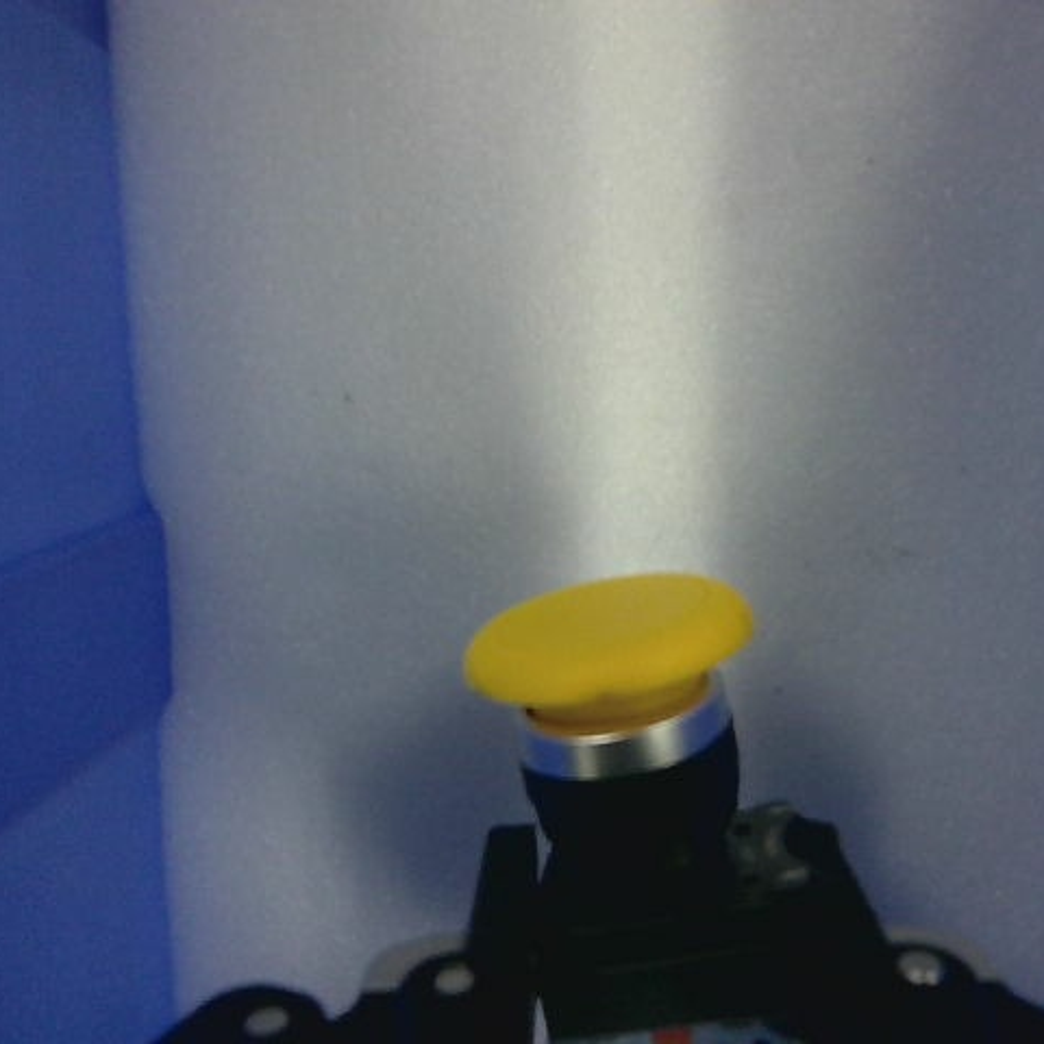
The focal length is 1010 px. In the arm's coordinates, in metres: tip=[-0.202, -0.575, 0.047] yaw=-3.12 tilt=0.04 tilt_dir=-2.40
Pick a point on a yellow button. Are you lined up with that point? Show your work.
Yellow button: pixel (605, 653)
Spot straight below the gripper: (657, 886)
Offset right in the picture ≈ -0.008 m
Offset up in the picture ≈ 0.041 m
Picture right, in the arm's axes = (cos(yaw), sin(yaw)) = (cos(-3.12), sin(-3.12)) = (-1.000, -0.022)
Picture up, in the arm's axes = (-sin(yaw), cos(yaw)) = (0.022, -1.000)
Move = offset right * picture right + offset up * picture up = -0.008 * (-1.000, -0.022) + 0.041 * (0.022, -1.000) = (0.009, -0.041) m
Target = tip + move = (-0.202, -0.575) + (0.009, -0.041) = (-0.193, -0.616) m
Length of the move = sqrt(0.009^2 + (-0.041)^2) = 0.042 m
Lined up (within 0.02 m)? 0.042 >= 0.02, so no
